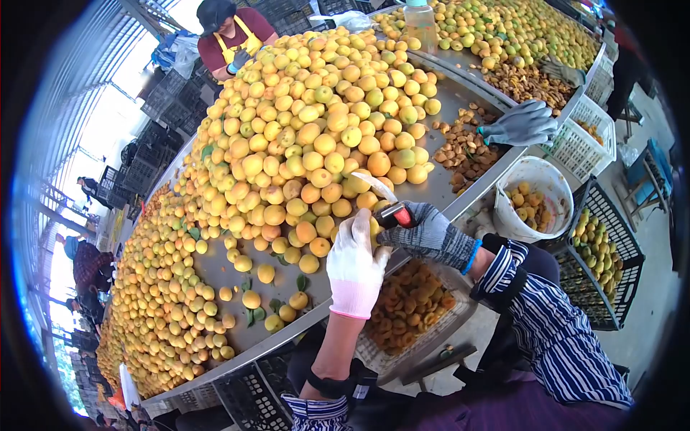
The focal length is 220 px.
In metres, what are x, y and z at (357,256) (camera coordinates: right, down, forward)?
(0.007, 0.042, 0.269)

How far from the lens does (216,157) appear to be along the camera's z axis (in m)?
0.508

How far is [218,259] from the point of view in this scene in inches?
24.02

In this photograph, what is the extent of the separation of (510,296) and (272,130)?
57.9cm

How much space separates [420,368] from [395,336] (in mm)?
193

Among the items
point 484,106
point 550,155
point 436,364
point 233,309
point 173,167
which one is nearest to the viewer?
point 484,106

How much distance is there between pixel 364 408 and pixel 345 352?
0.176 m

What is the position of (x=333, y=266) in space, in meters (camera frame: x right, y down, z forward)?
(-0.023, 0.059, 0.289)

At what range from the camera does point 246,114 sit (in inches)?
19.03

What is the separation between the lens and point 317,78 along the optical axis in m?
0.465

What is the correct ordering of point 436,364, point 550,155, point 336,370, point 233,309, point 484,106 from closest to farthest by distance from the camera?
point 336,370 < point 484,106 < point 233,309 < point 436,364 < point 550,155

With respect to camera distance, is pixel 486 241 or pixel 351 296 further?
pixel 486 241

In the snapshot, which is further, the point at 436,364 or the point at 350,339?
the point at 436,364

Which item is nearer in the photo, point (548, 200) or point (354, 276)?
point (354, 276)

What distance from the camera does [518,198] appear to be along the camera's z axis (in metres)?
0.606

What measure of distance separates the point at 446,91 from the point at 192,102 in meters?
2.279

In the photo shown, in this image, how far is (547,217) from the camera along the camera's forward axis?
0.576m

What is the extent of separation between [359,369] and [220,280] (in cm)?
49.6

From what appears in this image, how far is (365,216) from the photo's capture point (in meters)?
0.298

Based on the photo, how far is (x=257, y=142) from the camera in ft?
1.607

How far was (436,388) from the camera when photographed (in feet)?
2.002

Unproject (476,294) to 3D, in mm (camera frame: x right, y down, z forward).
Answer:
(202, 117, 302)

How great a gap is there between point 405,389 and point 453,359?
0.701 feet
